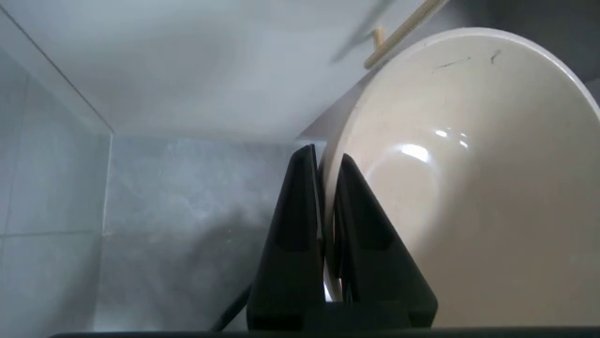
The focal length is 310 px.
Q: distance between pixel (153, 301) and the large bowl at (469, 188)? (Unit: centimetres)
Answer:
Around 78.5 centimetres.
Estimate, in the real 3D scene, the distance from pixel (576, 222) to pixel (190, 314). (Unit: centimetres)
Answer:
Around 81.3 centimetres.
Identify whichever of pixel (55, 153) and the large bowl at (469, 188) lies farther from the camera.
Answer:
Pixel (55, 153).
What's the camera's distance to pixel (153, 301)? (Unit: centimetres)
Answer:
Around 73.8 centimetres.
At what distance from the camera does pixel (88, 287) appear? (Unit: centimetres)
Answer:
Around 65.2 centimetres.
Camera-to-pixel (190, 314) range? (Unit: centimetres)
Answer:
Around 76.5 centimetres.
Calculate the distance from pixel (60, 59) to pixel (324, 86). (Unit: centimetres)
Answer:
Around 33.7 centimetres.
Which is nearer to us in this shot, pixel (576, 222) or pixel (60, 59)?
Answer:
Pixel (576, 222).
